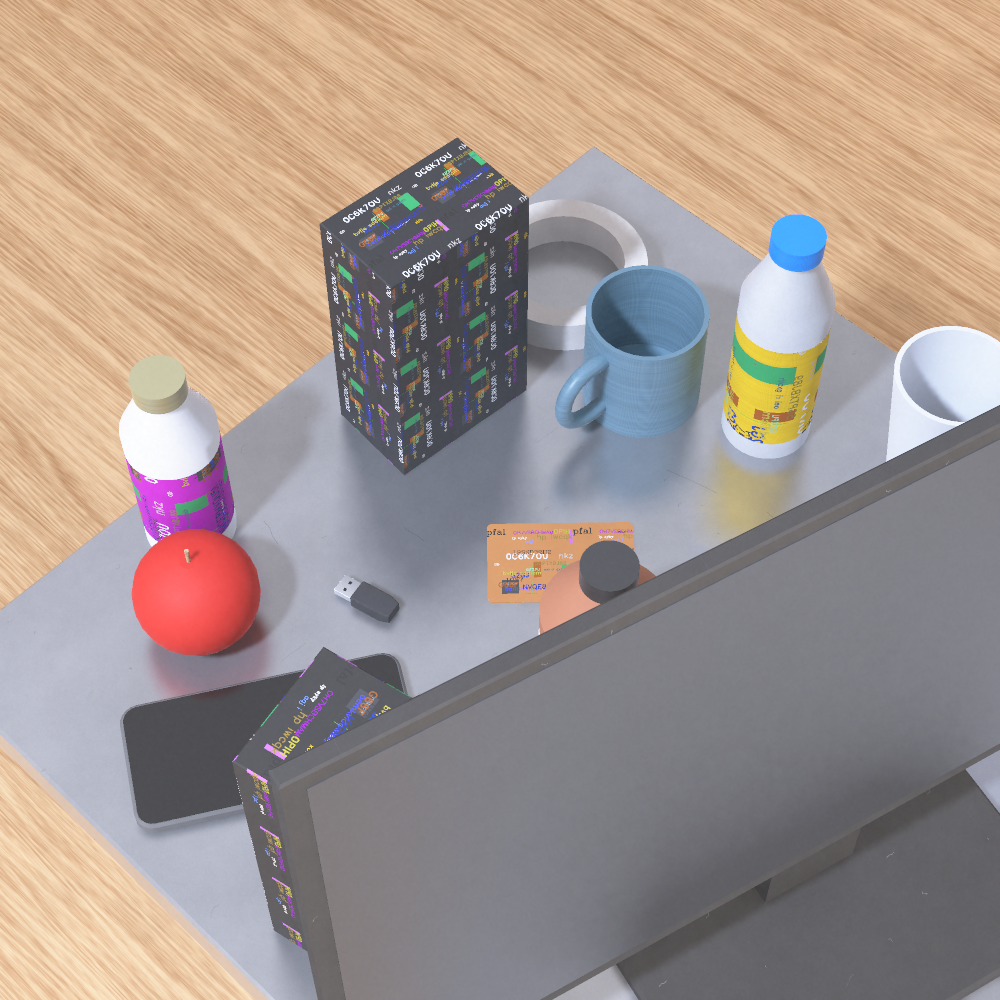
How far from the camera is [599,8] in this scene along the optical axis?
2481mm

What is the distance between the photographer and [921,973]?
40.28 inches

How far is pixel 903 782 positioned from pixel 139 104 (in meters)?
1.658

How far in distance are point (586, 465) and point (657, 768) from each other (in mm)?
434

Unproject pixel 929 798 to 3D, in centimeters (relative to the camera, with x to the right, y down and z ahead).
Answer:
(22.9, 15.9, 107.8)

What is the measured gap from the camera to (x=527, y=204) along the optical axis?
1104 millimetres

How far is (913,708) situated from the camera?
0.904 m

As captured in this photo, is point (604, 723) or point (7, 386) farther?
point (7, 386)

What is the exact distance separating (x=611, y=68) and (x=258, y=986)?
1609 millimetres

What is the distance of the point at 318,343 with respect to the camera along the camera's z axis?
218.7 cm

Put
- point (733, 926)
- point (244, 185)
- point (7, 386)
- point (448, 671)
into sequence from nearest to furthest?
point (733, 926)
point (448, 671)
point (7, 386)
point (244, 185)

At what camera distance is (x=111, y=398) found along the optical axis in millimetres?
2146

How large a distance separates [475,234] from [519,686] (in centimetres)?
45.9

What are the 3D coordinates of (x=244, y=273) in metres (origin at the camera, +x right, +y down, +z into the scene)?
(-0.284, -0.252, 2.243)

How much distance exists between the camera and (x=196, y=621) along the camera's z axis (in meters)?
1.093

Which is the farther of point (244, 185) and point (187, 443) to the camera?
point (244, 185)

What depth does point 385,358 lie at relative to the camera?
3.695 feet
